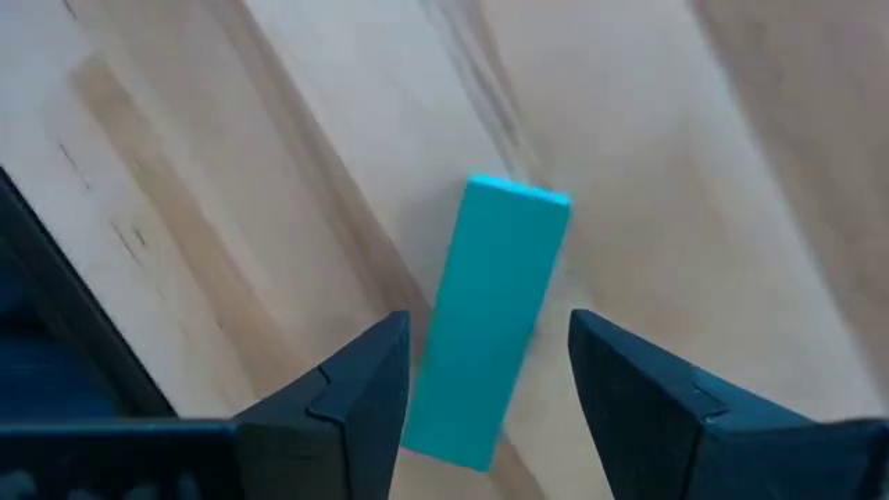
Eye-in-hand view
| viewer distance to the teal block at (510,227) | 10.2 cm. |
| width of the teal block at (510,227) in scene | 2.3 cm. |
